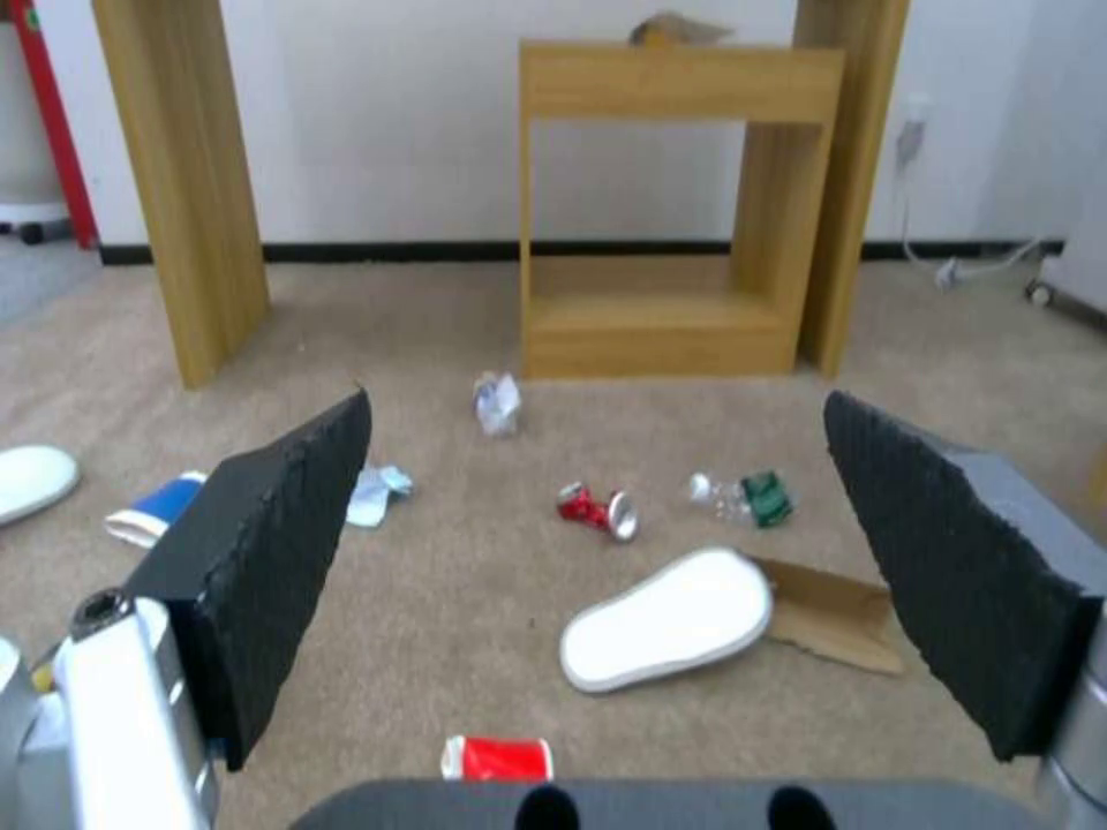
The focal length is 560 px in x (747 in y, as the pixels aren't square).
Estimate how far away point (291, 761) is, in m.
0.556
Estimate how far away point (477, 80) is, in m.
1.536
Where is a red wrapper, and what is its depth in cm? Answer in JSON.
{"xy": [471, 759], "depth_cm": 50.0}
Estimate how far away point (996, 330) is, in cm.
137.5
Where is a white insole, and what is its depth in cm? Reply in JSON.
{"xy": [701, 609], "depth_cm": 64.3}
